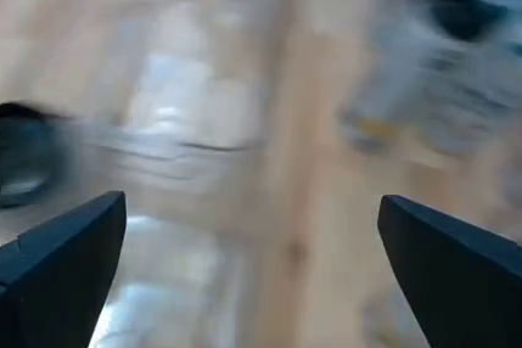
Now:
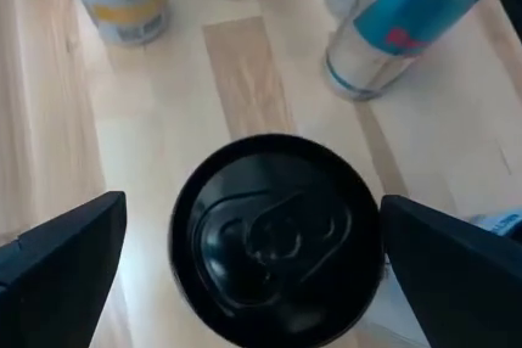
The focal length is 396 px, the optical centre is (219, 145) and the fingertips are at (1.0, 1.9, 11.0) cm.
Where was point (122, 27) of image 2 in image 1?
[363, 136]
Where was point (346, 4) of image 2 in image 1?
[520, 193]
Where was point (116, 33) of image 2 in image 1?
[357, 137]
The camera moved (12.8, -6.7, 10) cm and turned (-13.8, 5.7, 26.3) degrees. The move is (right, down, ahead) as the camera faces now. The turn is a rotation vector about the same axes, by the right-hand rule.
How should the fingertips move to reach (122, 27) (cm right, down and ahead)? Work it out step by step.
Match in image 1: (363, 136)
Lens distortion: small
Corrected for the turn = (363, 136) rotated by (13.8, -5.7, -26.3) degrees = (286, -14)
Shift in x = 286 − 122 = 164 px
Pixels from centre = 286 − 219 = 67 px
Depth = (focal length × move right − pixels from centre × move ahead) / shift = (396 × 12.8 − 67 × 10) / 164 = (5068.8 − 670) / 164 = 4398.8 / 164 = 26.8 cm
Right of the camera = (x − centre x) × depth / focal length = (122 − 219) × 26.8 / 396 = -6.6 cm
Down from the camera = (y − centre y) × depth / focal length = (27 − 145) × 26.8 / 396 = -8.0 cm
From the fingertips = (right, down, depth) − fingertips = (-6.6, -8.0, 26.8) − (1.0, 1.9, 11.0) = (-7.6, -9.9, 15.8) cm
Between the fingers? no
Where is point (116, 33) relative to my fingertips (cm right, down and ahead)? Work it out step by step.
Match in image 1: (357, 137)
Lens distortion: small
Corrected for the turn = (357, 137) rotated by (13.8, -5.7, -26.3) degrees = (281, -10)
Shift in x = 281 − 116 = 165 px
Pixels from centre = 281 − 219 = 62 px
Depth = (focal length × move right − pixels from centre × move ahead) / shift = (396 × 12.8 − 62 × 10) / 165 = (5068.8 − 620) / 165 = 4448.8 / 165 = 27.0 cm
Right of the camera = (x − centre x) × depth / focal length = (116 − 219) × 27.0 / 396 = -7.0 cm
Down from the camera = (y − centre y) × depth / focal length = (33 − 145) × 27.0 / 396 = -7.6 cm
From the fingertips = (right, down, depth) − fingertips = (-7.0, -7.6, 27.0) − (1.0, 1.9, 11.0) = (-8.0, -9.5, 16.0) cm
Between the fingers? no
